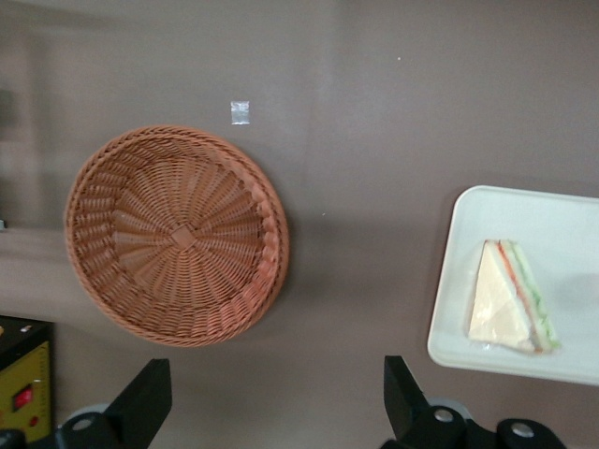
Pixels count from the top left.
Estimate how far from the lens the point at (32, 367) is. I need it in mm. No need to be exact. Number only.
529

Estimate how far from the lens the point at (517, 215) is. I need it in mm. No need to be exact. Number only.
490

Estimate how far from the lens the point at (343, 272) is. I need it in mm. No need to be exact. Number only.
522

Estimate how far from the lens the point at (20, 301) is. I need it in mm. No need to be exact. Number only.
563

Estimate how far from the lens the point at (282, 329) is. I need it in mm. No need to be exact. Number only.
544

Estimate how far from the lens the point at (62, 223) is. I need it in mm. No need to be exact. Number only.
533

the point at (315, 299) further than 900 millimetres from cam
no

